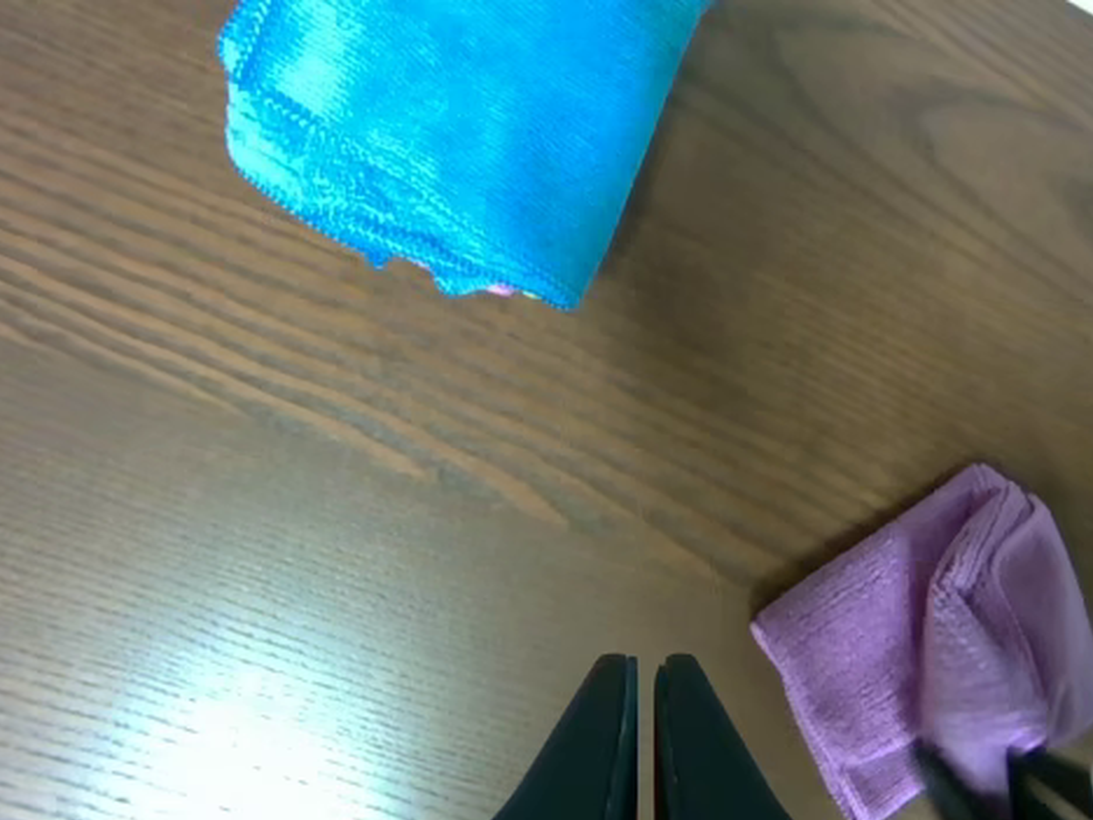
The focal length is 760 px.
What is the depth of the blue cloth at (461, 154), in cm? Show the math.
Real span: about 13.6 cm
Edge pixels: (232, 154), (643, 154)
Span in pixels = 643 - 232 = 411 px
Depth = focal length * real span / span in pixels = 760 * 13.6 / 411 = 25.1 cm
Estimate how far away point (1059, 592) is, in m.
0.333
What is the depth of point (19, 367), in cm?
28.5
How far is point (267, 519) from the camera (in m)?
0.302
